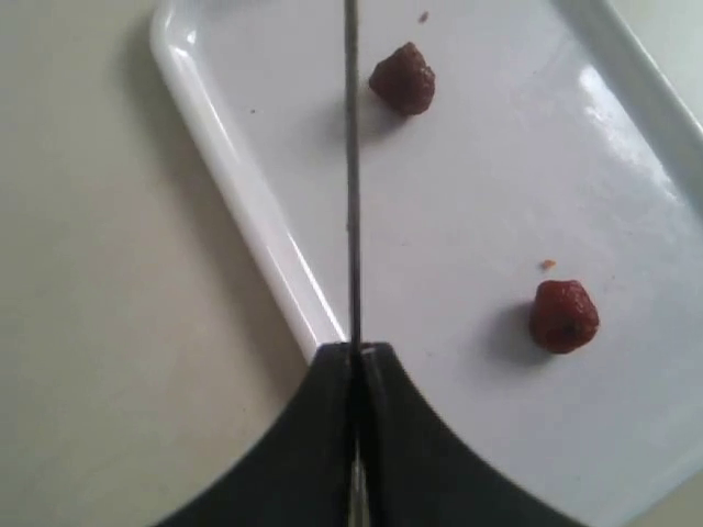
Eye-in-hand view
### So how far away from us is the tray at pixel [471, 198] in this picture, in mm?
About 221 mm from the camera.

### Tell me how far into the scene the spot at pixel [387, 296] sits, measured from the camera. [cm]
The depth is 20.6 cm.

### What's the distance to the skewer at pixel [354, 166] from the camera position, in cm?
About 21.7 cm from the camera.

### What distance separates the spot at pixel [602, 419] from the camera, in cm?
It's 20.3 cm away.

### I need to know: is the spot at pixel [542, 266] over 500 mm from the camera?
no

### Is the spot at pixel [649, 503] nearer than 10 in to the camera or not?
yes

